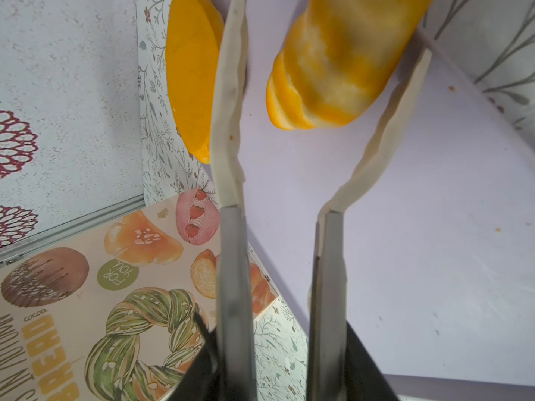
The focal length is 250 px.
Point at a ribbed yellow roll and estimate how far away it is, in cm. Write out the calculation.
Location: (345, 42)
Edges: (301, 15), (395, 68)
Span in the image = sqrt((395 - 301)**2 + (68 - 15)**2) = 108 px
Physical span ~ 4.9 cm
Distance = focal length * physical span / span in the image = 250 * 4.9 / 108 = 11.3 cm
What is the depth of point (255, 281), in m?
0.349
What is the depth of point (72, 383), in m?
0.218
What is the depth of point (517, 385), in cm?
15.0
